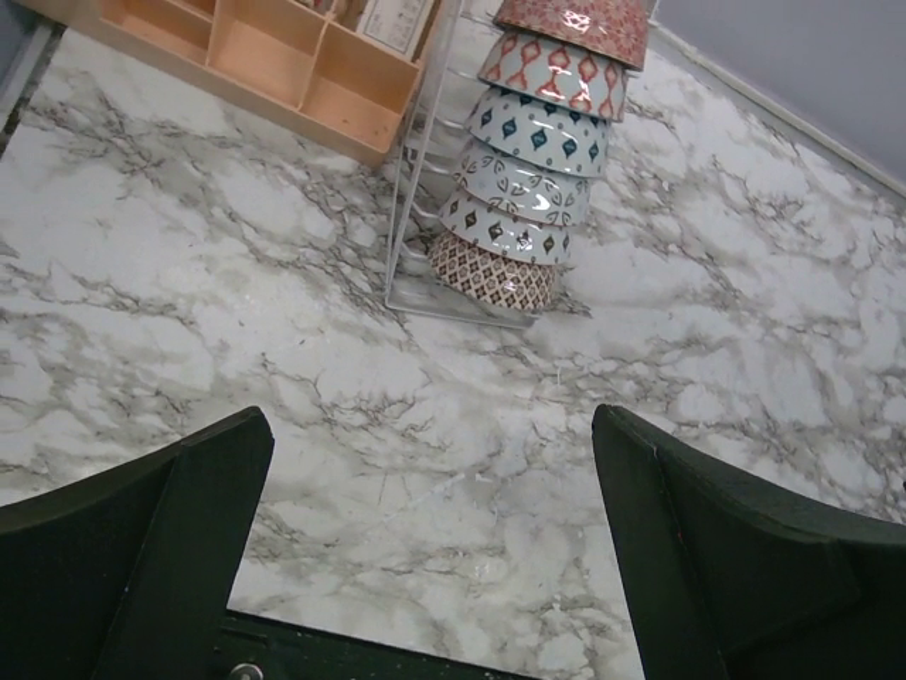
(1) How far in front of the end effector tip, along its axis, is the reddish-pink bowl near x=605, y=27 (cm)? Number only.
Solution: 30.0
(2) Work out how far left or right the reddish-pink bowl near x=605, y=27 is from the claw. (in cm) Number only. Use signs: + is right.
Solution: 10.4
